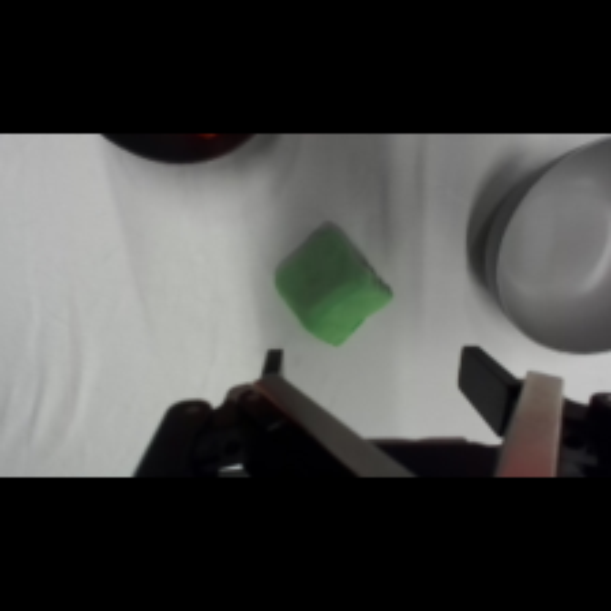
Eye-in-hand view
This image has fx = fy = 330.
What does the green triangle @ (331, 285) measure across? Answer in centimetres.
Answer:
roughly 8 cm
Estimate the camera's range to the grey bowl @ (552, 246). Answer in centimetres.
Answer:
31 cm or so.
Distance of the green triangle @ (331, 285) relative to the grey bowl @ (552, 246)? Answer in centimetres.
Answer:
Close to 22 cm.
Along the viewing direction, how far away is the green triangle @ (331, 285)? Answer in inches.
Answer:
Its depth is about 11 in.
